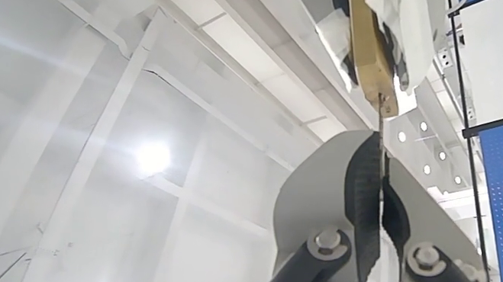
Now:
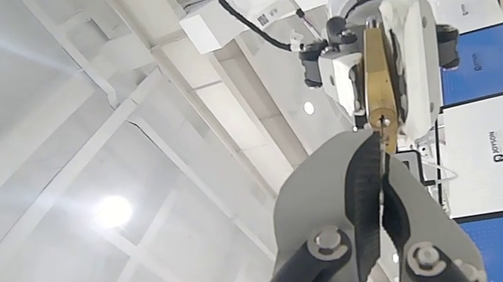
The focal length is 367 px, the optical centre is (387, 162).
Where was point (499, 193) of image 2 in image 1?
out of view
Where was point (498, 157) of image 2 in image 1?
out of view
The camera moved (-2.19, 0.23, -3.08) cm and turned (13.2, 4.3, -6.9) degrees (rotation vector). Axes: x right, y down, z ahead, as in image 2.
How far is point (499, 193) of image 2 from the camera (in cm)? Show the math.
Same point in image 1: out of view, so can't triangulate
Estimated depth ≈ 274.6 cm
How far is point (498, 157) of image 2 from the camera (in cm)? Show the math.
Same point in image 1: out of view, so can't triangulate
Estimated depth ≈ 299.8 cm
